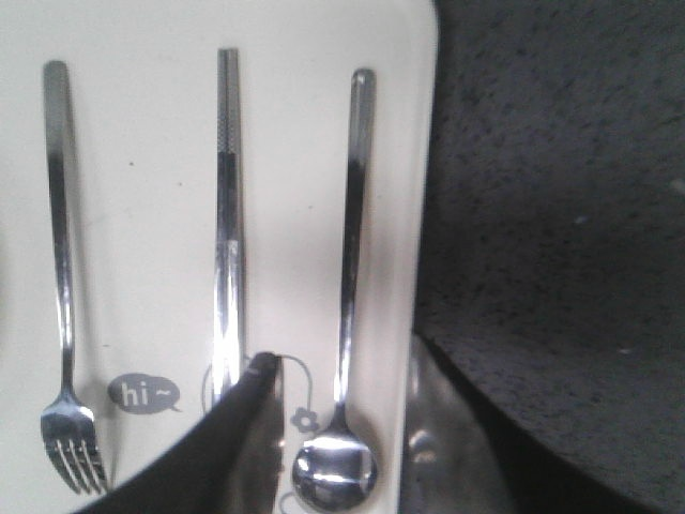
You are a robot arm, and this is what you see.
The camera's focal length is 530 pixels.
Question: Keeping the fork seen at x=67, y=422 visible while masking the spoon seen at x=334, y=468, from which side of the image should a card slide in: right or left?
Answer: Right.

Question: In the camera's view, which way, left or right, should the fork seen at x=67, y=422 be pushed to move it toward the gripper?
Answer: Right.

